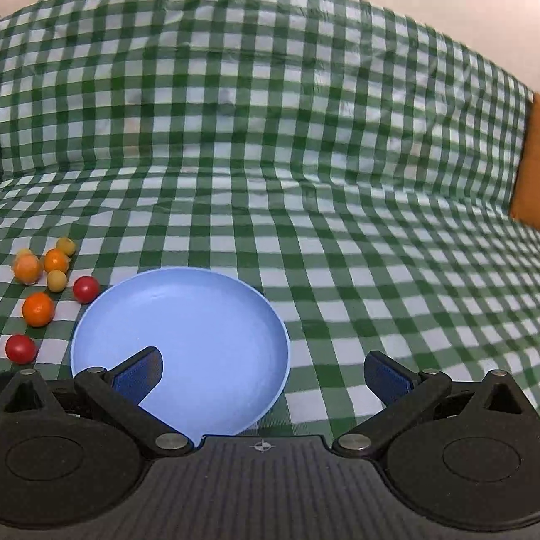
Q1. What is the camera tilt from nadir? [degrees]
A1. 51

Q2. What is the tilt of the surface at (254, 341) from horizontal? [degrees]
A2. 3

